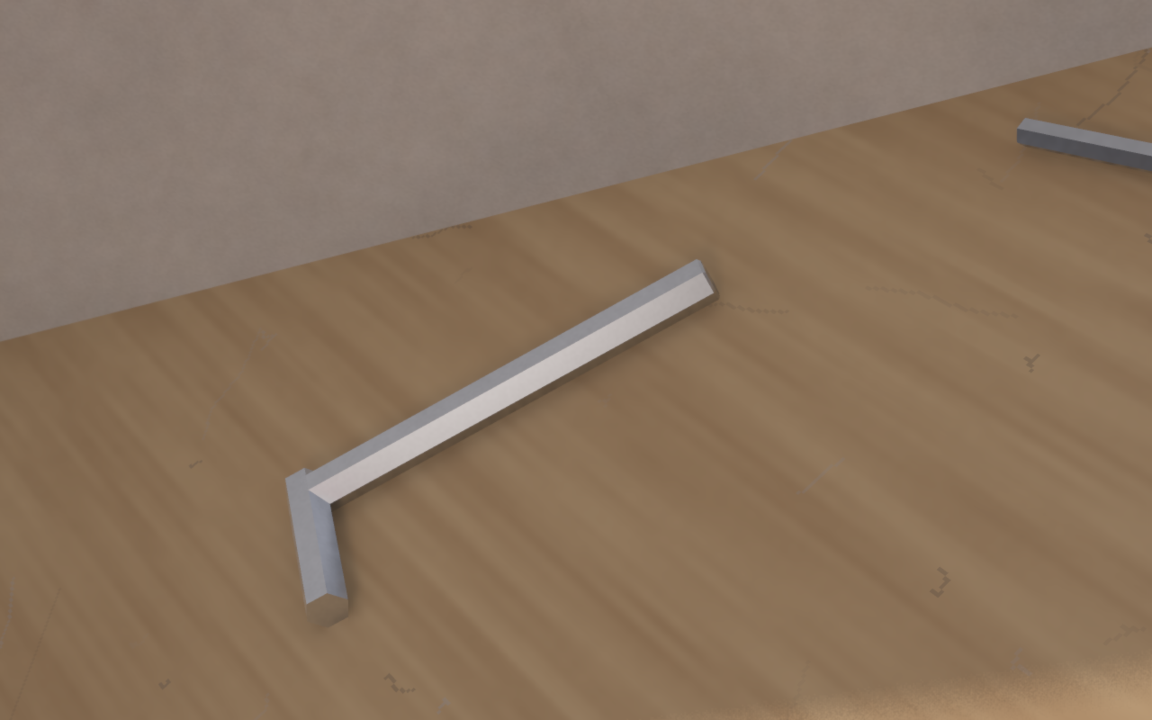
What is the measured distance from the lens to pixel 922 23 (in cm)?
36.3

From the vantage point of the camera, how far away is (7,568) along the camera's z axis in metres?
0.411

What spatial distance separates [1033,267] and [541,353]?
0.271 ft

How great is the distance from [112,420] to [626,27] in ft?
0.428

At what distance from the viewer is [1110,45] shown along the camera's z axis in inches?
14.17

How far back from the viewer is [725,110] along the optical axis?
38.4 centimetres

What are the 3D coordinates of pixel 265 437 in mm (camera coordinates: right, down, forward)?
(-56, 14, 401)

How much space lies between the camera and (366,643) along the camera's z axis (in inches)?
13.86

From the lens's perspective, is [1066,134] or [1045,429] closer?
[1045,429]

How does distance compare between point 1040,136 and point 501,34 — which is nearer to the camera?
point 1040,136

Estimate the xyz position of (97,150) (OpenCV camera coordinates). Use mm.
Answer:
(-90, -39, 417)

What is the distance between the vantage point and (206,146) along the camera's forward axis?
41.2cm

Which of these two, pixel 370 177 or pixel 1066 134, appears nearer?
pixel 1066 134

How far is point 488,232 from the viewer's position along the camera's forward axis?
1.346 feet

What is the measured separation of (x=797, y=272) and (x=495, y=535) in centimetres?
6.6

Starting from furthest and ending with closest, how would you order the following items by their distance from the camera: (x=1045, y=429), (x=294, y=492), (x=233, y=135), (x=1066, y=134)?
(x=233, y=135)
(x=294, y=492)
(x=1066, y=134)
(x=1045, y=429)

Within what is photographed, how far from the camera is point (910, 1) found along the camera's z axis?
0.360 m

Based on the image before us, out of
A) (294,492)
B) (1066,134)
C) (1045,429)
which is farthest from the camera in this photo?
(294,492)

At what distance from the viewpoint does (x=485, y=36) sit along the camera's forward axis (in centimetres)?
38.0

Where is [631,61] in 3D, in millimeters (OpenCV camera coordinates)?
(9, -51, 379)

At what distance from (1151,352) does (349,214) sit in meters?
0.164

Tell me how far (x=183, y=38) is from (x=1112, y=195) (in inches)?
6.44

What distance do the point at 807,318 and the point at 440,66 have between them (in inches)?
3.23
